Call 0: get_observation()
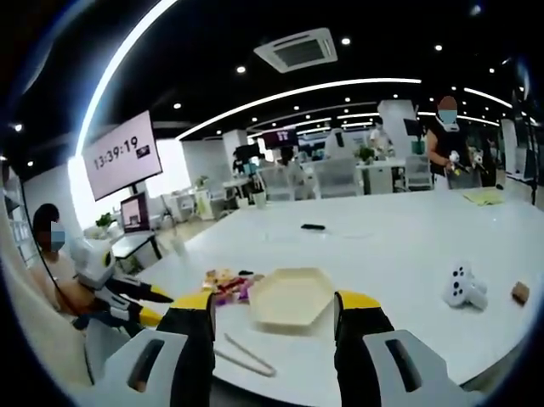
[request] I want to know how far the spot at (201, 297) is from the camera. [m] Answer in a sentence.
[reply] The camera's distance to the spot at (201, 297) comes out to 0.091 meters.
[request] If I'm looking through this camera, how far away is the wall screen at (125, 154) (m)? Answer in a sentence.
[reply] The estimated depth of the wall screen at (125, 154) from the camera is 0.673 meters.
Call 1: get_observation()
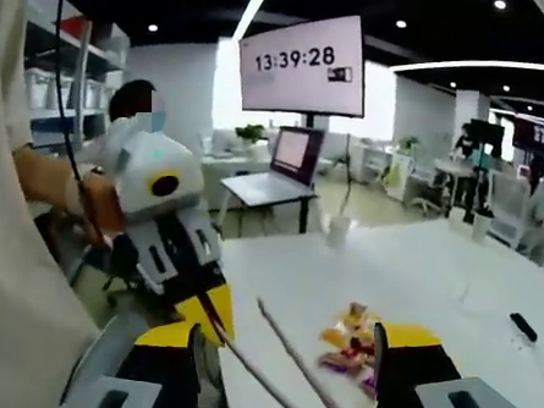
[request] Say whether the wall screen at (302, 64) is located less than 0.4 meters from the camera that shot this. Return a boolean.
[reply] false
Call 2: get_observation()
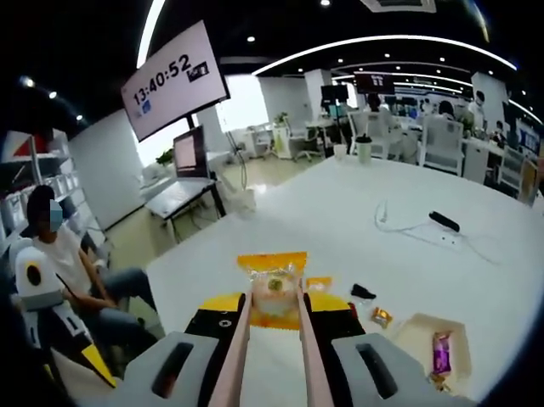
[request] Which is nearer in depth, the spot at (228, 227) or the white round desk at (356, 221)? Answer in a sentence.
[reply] Of the spot at (228, 227) and the white round desk at (356, 221), the one in front from the camera's view is the white round desk at (356, 221).
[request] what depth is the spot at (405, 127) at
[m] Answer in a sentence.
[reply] The spot at (405, 127) has a depth from the camera of 1.873 meters.
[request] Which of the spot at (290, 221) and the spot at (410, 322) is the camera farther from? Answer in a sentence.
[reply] Of the two, the spot at (290, 221) and the spot at (410, 322), the farther is the spot at (290, 221).
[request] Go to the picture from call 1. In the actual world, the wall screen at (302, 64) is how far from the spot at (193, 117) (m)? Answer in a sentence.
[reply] As the crow flies, the wall screen at (302, 64) to the spot at (193, 117) is 3.871 meters.
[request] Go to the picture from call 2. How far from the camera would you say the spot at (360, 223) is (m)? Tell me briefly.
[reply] The depth of the spot at (360, 223) is 0.468 meters.
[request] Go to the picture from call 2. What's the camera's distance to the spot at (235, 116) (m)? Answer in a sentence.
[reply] The spot at (235, 116) appears at a camera distance of 4.417 meters.
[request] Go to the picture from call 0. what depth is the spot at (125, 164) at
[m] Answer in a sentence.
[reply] Along the camera's viewing axis, the spot at (125, 164) is 0.693 meters out.
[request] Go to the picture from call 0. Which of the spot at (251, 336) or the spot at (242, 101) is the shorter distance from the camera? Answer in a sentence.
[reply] Comparing how far the spot at (251, 336) and the spot at (242, 101) are from the camera, the nearer is the spot at (251, 336).
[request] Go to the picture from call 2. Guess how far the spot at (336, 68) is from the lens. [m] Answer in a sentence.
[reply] The camera's distance to the spot at (336, 68) comes out to 4.430 meters.
